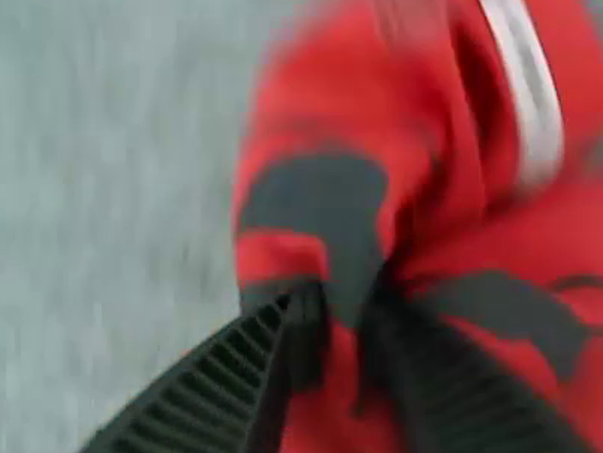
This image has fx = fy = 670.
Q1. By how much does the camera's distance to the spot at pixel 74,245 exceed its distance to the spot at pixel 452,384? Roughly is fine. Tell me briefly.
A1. Around 148 millimetres, I think.

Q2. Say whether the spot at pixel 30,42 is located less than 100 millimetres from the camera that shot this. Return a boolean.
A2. false

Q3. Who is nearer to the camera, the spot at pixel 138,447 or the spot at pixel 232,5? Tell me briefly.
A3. The spot at pixel 138,447, by the look of it.

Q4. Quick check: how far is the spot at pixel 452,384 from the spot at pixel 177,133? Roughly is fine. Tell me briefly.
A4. 170 millimetres

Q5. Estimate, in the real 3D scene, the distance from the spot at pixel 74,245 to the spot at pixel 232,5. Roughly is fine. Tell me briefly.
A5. About 103 millimetres, straight-line.

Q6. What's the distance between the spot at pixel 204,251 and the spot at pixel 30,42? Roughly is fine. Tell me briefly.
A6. My estimate is 100 millimetres.

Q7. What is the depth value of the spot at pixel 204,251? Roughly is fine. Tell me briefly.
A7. Roughly 243 millimetres.

